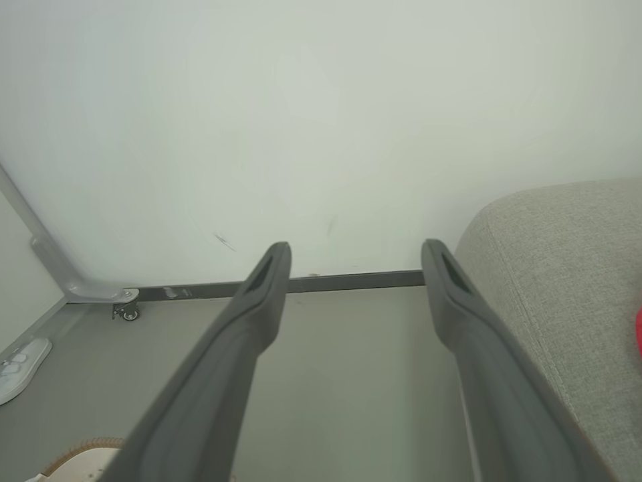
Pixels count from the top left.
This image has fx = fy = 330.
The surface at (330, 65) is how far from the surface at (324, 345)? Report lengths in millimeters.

520 millimetres or so.

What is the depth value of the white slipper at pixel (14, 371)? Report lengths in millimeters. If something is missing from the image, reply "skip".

732 millimetres from the camera.

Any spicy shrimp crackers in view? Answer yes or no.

No.

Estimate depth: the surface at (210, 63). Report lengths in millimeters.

Roughly 544 millimetres.

